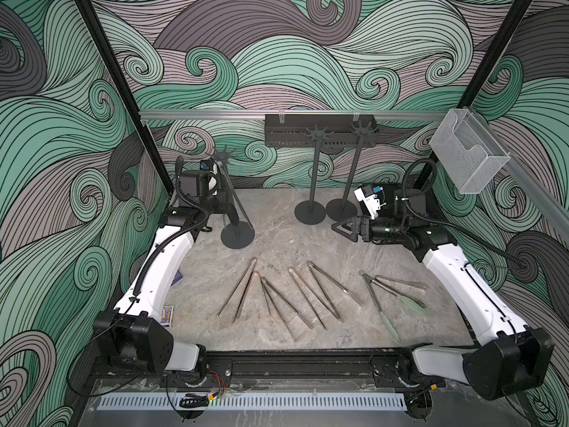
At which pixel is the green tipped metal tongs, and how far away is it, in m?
(413, 306), 0.864 m
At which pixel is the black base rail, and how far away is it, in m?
(372, 369), 0.751 m
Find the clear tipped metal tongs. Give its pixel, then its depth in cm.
(397, 281), 93.9 cm
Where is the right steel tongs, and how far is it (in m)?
(293, 279), 0.942 m
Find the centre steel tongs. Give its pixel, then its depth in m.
(275, 299), 0.896 m
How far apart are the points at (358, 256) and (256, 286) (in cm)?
40.9
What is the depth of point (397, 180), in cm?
125.0
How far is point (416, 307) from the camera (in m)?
0.85
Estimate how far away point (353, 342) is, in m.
0.81
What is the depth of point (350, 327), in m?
0.84
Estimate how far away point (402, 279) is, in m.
0.94
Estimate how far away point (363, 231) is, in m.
0.74
